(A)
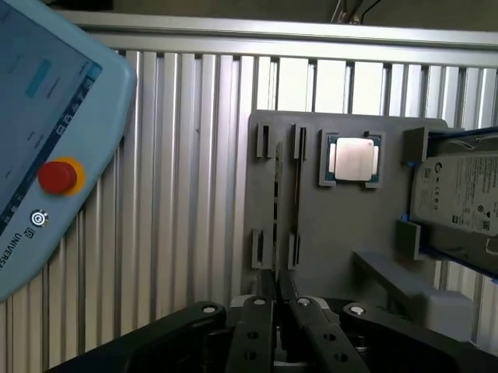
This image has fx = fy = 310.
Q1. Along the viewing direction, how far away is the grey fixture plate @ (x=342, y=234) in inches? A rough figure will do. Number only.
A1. 13

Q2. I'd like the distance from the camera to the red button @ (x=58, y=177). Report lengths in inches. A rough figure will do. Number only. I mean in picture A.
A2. 11

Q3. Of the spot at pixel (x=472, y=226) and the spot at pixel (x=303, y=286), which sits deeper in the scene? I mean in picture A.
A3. spot at pixel (x=303, y=286)

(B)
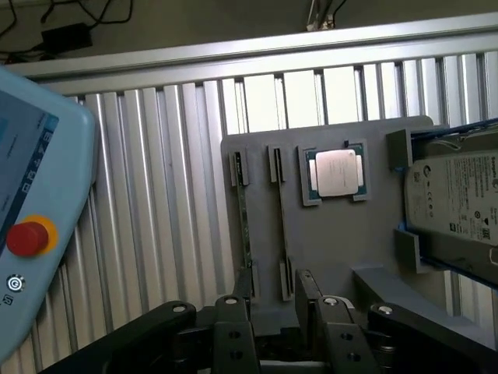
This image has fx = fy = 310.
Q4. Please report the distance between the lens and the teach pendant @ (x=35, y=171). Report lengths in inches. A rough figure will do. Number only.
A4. 11

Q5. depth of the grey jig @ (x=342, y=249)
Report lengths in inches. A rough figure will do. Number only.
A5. 12

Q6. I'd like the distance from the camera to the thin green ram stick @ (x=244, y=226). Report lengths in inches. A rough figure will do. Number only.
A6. 12

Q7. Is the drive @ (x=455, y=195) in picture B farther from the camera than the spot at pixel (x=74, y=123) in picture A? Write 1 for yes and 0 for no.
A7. 0

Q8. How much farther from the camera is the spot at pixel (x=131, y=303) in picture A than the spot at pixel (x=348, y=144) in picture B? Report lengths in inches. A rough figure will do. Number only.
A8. 2

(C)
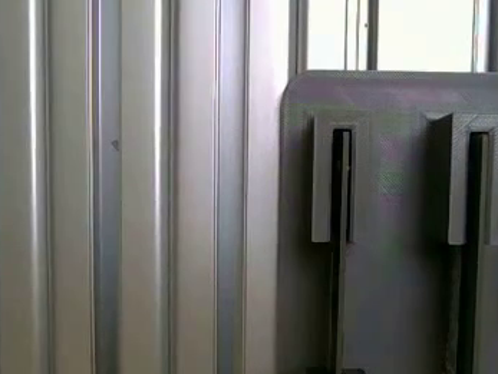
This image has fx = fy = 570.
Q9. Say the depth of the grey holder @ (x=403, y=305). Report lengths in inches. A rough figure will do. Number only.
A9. 7

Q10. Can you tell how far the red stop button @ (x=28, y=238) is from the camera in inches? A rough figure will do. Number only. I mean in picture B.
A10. 10

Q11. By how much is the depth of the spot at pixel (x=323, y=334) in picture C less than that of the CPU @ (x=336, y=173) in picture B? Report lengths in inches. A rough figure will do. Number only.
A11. 4

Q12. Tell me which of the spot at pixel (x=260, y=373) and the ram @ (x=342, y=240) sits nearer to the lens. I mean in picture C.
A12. ram @ (x=342, y=240)

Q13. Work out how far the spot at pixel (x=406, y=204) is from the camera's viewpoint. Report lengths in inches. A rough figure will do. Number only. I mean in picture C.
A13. 7

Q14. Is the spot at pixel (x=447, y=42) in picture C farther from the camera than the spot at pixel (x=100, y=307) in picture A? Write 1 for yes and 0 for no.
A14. 0

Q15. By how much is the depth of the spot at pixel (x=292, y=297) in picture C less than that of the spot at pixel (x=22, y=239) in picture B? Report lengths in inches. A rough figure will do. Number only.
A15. 3

